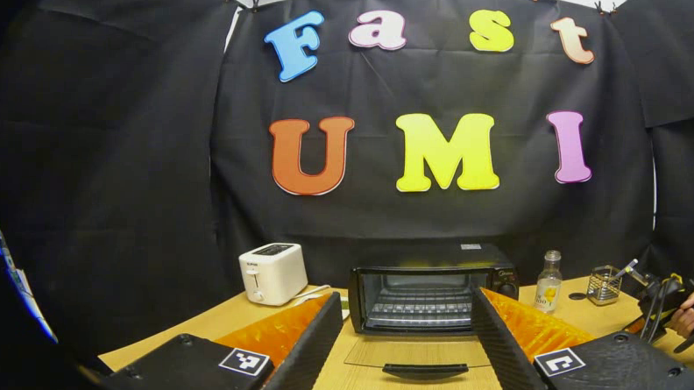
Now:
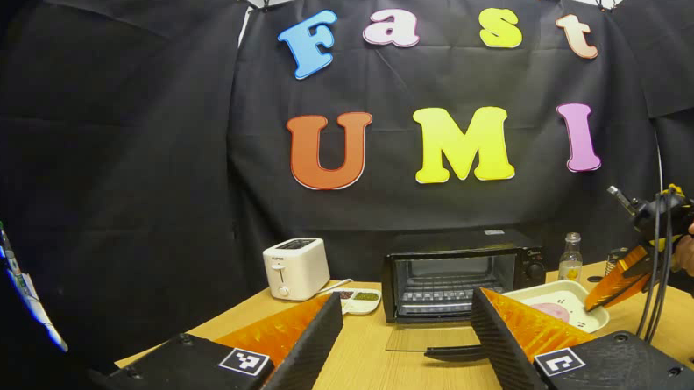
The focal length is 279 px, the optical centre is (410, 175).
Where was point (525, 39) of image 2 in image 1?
[517, 42]
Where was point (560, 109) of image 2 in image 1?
[550, 117]
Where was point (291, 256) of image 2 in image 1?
[265, 262]
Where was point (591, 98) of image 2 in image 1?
[585, 106]
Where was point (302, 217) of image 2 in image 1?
[283, 222]
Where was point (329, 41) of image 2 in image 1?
[314, 43]
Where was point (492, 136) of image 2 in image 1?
[477, 144]
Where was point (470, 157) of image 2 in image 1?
[454, 165]
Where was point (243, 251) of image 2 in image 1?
[225, 253]
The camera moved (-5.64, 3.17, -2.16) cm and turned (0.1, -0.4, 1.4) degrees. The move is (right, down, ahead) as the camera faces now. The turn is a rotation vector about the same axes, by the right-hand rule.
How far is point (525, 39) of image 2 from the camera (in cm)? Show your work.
Match in image 1: (517, 42)
Lens distortion: too large to triangulate
Depth ≈ 95.2 cm
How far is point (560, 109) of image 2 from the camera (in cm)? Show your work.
Match in image 1: (550, 117)
Lens distortion: too large to triangulate
Depth ≈ 90.4 cm
